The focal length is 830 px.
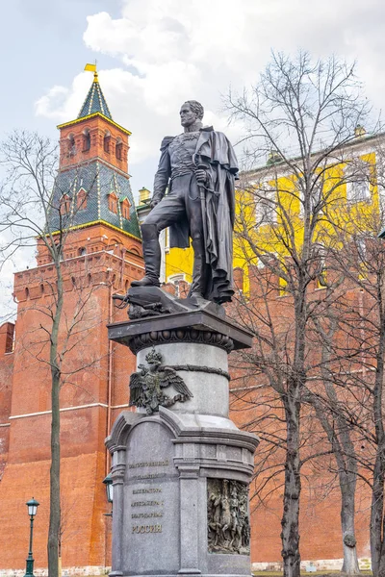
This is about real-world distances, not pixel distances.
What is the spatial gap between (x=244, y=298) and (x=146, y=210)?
2819 cm

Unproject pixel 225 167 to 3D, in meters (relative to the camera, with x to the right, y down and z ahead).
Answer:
(0.33, -1.20, 8.20)

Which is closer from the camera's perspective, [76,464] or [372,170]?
[372,170]

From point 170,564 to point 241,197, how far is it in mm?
12337

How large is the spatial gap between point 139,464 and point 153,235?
7.43 ft

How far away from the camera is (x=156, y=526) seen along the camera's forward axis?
6.85 metres

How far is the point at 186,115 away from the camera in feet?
27.8

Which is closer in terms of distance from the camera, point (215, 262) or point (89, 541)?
point (215, 262)

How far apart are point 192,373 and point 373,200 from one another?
14.6 meters

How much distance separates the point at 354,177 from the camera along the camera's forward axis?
16.4m

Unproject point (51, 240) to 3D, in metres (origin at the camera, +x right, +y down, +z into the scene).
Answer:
(-3.56, -1.20, 20.86)

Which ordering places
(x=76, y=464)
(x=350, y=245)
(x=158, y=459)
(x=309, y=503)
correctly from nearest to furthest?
1. (x=158, y=459)
2. (x=350, y=245)
3. (x=309, y=503)
4. (x=76, y=464)

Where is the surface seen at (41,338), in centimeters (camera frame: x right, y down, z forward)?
(-709, 233, 3894)

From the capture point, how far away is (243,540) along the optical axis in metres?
7.18

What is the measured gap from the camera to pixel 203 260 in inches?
313

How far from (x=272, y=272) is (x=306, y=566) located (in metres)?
16.6

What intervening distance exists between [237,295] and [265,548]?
14.2 meters

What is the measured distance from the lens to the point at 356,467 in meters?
23.7

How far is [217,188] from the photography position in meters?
8.12

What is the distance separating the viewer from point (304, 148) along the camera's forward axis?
16688 mm

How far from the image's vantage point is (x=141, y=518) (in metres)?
6.97

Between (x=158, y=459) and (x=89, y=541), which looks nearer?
(x=158, y=459)

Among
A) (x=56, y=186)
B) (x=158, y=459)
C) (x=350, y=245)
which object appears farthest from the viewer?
(x=56, y=186)
